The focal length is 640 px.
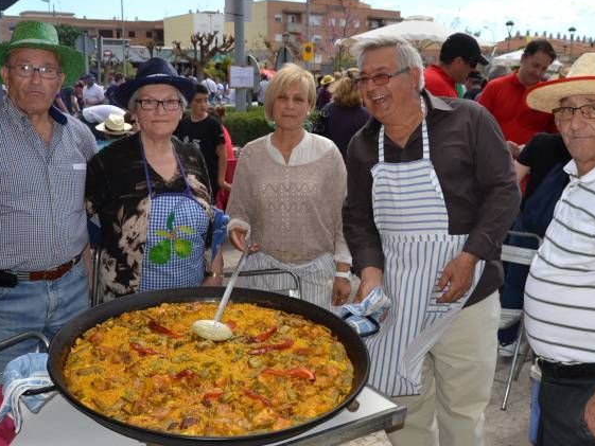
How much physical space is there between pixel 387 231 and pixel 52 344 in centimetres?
152

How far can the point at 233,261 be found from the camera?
7689 millimetres

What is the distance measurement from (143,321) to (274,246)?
3.94 feet

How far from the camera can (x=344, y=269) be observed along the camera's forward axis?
351cm

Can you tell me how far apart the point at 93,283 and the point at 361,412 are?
1657 mm

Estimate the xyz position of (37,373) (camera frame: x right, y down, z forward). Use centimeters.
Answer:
(-83, 48, 206)

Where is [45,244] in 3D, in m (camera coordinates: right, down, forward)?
(-1.12, 0.09, 2.87)

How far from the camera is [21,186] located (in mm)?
2840

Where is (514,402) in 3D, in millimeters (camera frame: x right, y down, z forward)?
(1541, 1271, 4452)

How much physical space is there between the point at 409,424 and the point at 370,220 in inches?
41.5

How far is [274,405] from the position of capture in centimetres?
194

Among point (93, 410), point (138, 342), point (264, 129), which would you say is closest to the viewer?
point (93, 410)

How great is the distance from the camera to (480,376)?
117 inches

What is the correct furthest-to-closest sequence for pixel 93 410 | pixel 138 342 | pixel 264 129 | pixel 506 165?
pixel 264 129, pixel 506 165, pixel 138 342, pixel 93 410

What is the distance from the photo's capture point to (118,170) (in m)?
2.92

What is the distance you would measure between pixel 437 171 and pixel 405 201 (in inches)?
7.6

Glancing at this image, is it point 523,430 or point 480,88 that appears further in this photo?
point 480,88

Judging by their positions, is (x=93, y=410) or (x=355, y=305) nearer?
(x=93, y=410)

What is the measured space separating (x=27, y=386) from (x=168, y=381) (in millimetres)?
421

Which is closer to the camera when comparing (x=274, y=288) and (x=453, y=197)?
(x=453, y=197)

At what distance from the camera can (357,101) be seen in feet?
19.5

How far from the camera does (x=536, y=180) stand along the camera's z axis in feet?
15.2

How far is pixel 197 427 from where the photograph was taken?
179 cm
